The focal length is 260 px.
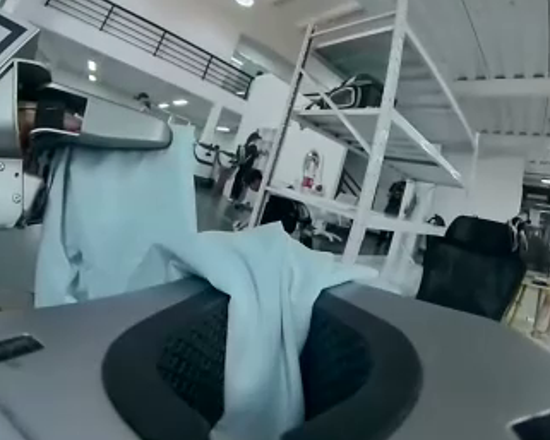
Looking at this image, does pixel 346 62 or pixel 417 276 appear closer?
pixel 346 62

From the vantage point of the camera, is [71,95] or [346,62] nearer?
[71,95]

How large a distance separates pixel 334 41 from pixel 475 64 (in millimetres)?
2409

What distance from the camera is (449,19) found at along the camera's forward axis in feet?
5.365

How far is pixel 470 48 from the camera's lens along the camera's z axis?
1.939 m

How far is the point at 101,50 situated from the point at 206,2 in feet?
10.115

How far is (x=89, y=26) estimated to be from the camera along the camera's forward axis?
3999mm

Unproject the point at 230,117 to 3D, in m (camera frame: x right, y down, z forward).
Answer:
(-1.267, -2.807, 6.736)

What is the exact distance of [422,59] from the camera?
101.2 centimetres

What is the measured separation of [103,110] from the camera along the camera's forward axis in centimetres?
15.2

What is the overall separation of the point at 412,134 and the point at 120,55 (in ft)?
21.331

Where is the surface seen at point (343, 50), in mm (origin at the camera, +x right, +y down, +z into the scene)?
(391, -905, 1178)

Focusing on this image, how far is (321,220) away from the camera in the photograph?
4588mm

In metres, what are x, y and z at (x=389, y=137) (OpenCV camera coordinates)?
(0.626, -0.414, 1.279)

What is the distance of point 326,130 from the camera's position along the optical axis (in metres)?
1.498

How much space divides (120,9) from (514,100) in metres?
8.047

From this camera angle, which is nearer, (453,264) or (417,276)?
(453,264)

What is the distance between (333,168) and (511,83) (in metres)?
3.133

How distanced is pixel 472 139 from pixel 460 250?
4.537 feet

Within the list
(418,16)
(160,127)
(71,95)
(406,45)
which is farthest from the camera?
(418,16)

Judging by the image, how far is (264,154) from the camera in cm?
515.6

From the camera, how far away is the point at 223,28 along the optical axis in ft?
18.460

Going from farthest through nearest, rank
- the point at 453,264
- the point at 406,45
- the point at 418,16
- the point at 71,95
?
the point at 418,16
the point at 453,264
the point at 406,45
the point at 71,95
